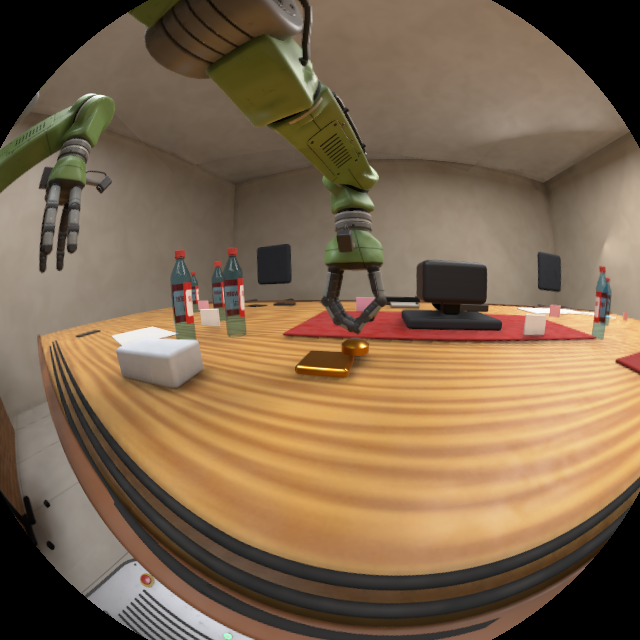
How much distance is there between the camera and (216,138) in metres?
2.197

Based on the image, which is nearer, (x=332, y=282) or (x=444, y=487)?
(x=444, y=487)

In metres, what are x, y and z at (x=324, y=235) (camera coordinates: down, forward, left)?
(-1.501, 3.693, -0.080)

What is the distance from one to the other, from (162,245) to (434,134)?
4.397 meters

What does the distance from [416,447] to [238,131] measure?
3668 mm

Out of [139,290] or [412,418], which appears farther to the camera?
[139,290]

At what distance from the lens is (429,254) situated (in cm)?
326.1

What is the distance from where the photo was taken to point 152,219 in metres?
2.263

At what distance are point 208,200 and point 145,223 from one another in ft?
4.922

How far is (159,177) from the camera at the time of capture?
7.111ft

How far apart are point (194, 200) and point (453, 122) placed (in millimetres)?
4260

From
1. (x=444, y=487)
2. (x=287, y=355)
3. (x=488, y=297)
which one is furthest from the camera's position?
(x=488, y=297)

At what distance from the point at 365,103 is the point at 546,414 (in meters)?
3.204

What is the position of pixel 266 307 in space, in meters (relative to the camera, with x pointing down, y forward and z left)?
(-0.079, 1.351, 0.337)

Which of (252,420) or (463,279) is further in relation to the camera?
(463,279)

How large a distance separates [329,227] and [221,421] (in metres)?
3.862

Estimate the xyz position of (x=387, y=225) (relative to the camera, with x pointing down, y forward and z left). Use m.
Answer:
(-1.608, 3.368, -1.148)

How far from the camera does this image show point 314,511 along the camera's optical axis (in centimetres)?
11.0

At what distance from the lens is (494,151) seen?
6.556 ft

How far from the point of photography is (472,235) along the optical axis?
2963 mm

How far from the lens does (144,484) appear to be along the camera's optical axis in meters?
0.093

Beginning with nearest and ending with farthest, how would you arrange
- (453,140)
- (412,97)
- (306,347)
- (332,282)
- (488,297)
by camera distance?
1. (332,282)
2. (306,347)
3. (412,97)
4. (453,140)
5. (488,297)

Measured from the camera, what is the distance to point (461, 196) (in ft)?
9.424
